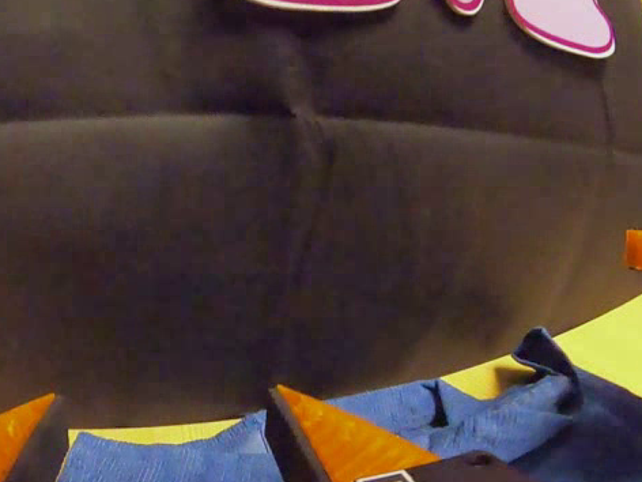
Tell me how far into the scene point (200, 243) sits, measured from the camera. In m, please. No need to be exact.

0.24 m

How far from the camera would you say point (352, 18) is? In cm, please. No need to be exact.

23 cm

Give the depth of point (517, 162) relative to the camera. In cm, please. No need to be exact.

32 cm

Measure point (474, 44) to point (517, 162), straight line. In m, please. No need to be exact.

0.11 m

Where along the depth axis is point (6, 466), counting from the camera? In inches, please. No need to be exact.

3 in

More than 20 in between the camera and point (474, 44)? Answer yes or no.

no

